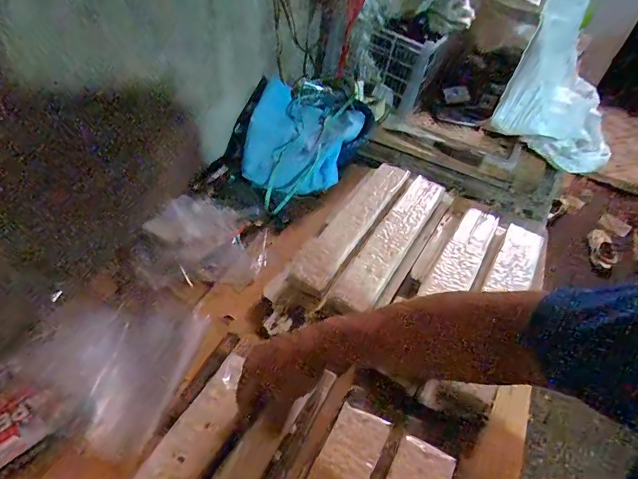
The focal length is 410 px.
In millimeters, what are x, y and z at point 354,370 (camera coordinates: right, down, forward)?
(48, 177, 555)

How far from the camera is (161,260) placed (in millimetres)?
709

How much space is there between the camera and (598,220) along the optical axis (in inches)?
82.41

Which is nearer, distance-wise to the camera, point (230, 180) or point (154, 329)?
point (154, 329)

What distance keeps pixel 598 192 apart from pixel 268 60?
6.448ft

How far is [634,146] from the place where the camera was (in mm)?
2077

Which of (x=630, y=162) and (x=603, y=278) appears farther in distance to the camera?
(x=630, y=162)

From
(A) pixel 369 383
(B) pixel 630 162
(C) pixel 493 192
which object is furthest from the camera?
(B) pixel 630 162

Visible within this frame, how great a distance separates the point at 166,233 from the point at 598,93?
1.243m

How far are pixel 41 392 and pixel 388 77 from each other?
3.156 ft

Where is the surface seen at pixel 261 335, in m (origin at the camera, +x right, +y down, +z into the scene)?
(-0.090, 0.149, 0.633)

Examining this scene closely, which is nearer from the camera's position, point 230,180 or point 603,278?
point 230,180

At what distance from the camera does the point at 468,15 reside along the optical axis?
0.992 m

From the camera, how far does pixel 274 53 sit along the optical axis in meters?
0.921

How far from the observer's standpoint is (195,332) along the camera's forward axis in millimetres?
646

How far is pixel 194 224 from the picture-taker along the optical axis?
0.774 metres

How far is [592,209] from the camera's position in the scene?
6.948 ft

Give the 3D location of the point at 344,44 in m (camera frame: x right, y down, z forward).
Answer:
(0.062, -0.477, 1.001)

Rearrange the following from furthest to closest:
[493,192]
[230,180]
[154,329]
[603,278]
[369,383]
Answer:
[603,278] → [493,192] → [230,180] → [154,329] → [369,383]

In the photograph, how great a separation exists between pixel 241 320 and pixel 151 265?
0.187 m

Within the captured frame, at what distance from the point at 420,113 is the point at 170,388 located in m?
0.882

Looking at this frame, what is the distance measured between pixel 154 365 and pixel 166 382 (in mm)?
34

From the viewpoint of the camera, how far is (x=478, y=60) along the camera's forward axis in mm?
1152
